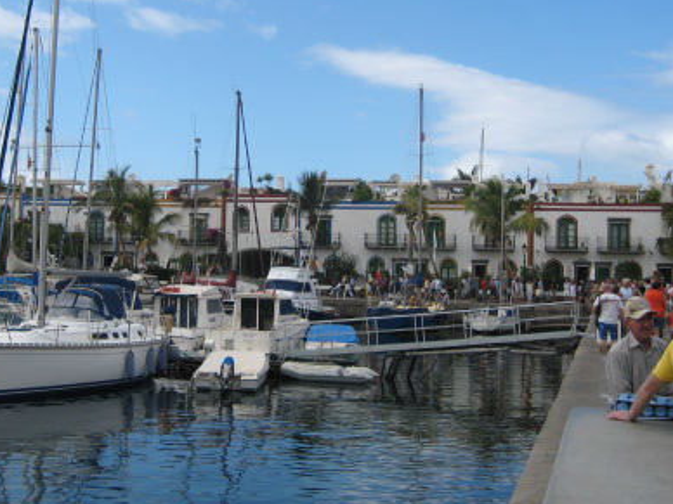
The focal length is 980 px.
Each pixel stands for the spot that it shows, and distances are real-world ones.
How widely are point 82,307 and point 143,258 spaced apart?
43.3 meters

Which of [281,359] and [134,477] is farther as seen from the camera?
[281,359]

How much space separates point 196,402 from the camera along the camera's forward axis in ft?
79.5

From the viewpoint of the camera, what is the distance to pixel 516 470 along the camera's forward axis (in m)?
17.0

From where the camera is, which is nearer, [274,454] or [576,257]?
[274,454]

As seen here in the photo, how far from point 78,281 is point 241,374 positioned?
5954 mm

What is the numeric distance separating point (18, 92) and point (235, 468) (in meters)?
17.0

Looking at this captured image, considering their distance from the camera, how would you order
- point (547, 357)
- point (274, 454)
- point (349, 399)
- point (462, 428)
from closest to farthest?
point (274, 454)
point (462, 428)
point (349, 399)
point (547, 357)

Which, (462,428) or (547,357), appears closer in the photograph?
(462,428)

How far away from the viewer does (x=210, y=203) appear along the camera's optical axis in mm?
70463

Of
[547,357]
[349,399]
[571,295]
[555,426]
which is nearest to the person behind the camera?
[555,426]

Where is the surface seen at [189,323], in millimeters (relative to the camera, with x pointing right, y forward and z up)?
(-4740, 31435, -2300)

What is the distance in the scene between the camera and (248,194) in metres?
71.1

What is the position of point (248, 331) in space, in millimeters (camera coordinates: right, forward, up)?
(-2623, 29180, -2378)

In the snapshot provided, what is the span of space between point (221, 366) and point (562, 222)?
45.5m

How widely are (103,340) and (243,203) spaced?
44.9 m

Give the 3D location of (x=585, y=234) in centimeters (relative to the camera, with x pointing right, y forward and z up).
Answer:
(1645, 6641, 120)

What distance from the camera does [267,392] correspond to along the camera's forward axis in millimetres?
26225

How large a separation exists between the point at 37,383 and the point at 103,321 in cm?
333

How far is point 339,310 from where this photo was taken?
5555cm

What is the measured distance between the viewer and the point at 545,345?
46.0m

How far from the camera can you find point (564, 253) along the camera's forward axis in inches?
2626

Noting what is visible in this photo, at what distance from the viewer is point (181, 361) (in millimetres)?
29359
